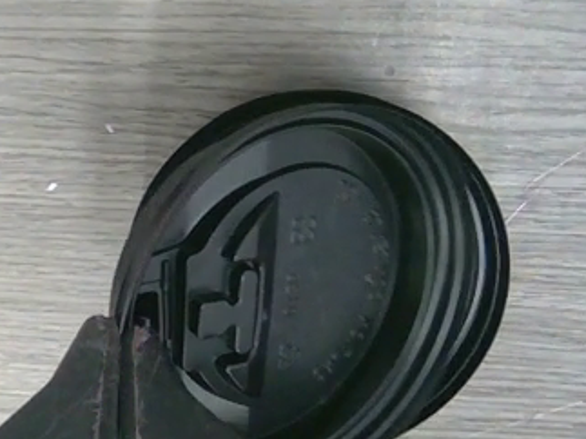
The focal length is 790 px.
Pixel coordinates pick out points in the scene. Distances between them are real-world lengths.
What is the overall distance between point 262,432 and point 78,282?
74mm

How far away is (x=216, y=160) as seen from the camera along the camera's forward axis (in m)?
0.163

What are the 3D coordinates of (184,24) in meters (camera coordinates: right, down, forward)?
(-0.028, -0.050, 0.200)

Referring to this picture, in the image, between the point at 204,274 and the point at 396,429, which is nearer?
the point at 204,274

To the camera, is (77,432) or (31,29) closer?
(77,432)

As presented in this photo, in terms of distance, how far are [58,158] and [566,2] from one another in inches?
5.25

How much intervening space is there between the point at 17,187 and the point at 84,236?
0.077ft

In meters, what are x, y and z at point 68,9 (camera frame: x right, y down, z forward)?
(-0.058, -0.054, 0.196)

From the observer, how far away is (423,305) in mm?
185

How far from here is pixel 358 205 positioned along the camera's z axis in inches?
7.00

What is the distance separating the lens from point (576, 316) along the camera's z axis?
23.7cm

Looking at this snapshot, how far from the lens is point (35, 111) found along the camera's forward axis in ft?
0.669

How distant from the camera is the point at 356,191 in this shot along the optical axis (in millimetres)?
177

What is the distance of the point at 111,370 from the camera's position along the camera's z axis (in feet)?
0.368

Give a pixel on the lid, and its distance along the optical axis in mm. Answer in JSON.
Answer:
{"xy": [323, 280], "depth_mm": 179}

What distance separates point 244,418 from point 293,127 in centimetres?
6.6

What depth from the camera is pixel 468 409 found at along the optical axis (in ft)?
0.805
